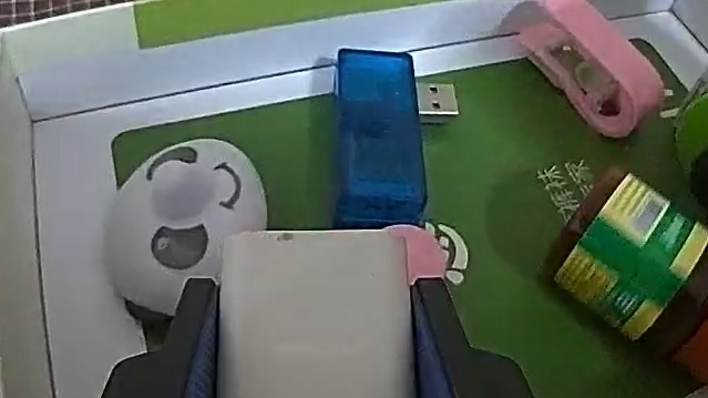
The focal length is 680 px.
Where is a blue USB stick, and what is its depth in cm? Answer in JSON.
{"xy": [373, 133], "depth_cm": 16.8}
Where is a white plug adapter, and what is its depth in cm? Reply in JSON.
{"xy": [311, 345], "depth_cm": 10.4}
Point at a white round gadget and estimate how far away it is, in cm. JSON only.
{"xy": [168, 213], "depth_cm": 14.2}
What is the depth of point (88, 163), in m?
0.176
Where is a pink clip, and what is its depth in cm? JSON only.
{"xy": [591, 64], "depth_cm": 18.7}
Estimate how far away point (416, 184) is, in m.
0.159
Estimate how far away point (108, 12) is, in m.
0.168
